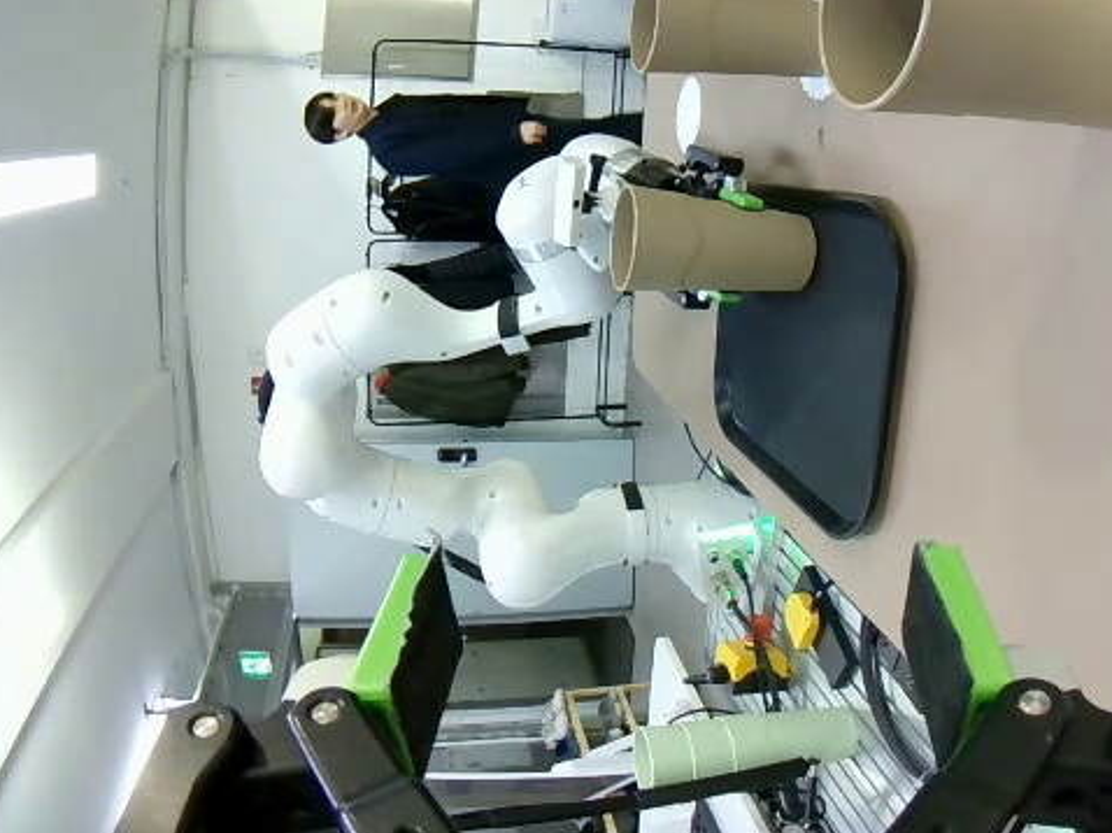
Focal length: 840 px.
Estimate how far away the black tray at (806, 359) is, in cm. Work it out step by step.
True size ≈ 26.5 cm
Opposite edges: (788, 496), (831, 195)
Size in the image = √((831 − 788)² + (496 − 195)²) = 304 px
Distance from the camera = focal length × true size ÷ size in the image = 840 × 26.5 ÷ 304 = 73.2 cm
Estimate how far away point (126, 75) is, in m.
3.021
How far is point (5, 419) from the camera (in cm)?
219.3
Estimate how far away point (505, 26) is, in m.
4.072
